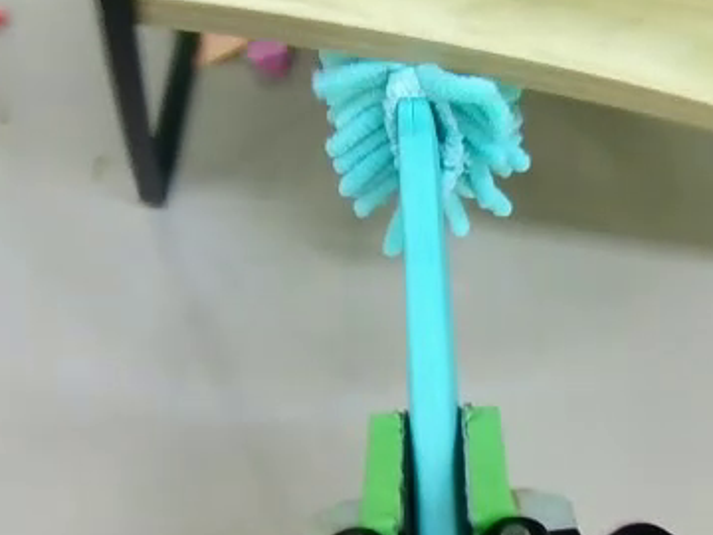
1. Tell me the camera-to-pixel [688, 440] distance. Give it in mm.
about 345 mm
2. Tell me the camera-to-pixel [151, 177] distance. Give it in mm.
about 291 mm
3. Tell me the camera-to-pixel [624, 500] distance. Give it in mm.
about 331 mm
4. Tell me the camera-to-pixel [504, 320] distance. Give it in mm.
about 343 mm
